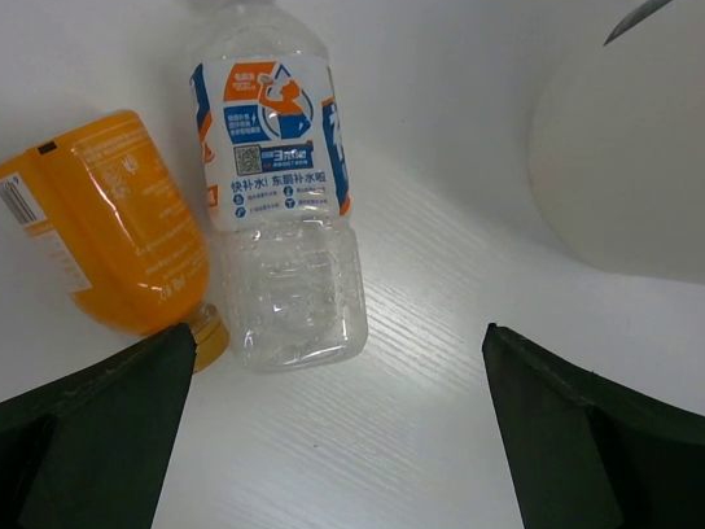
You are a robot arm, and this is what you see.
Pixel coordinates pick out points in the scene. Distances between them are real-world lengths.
- The point at <87, 304> and the point at <340, 387>: distance?
- Approximately 139 millimeters
- How much distance separates the camera from the point at <629, 205>?
- Approximately 246 millimeters
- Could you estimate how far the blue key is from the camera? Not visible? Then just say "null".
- null
- how far away is the white-blue-red label from the camera in this shot
Not visible? Then just say "null".
- Approximately 215 millimeters
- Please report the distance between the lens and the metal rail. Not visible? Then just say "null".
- null
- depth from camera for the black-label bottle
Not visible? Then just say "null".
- null
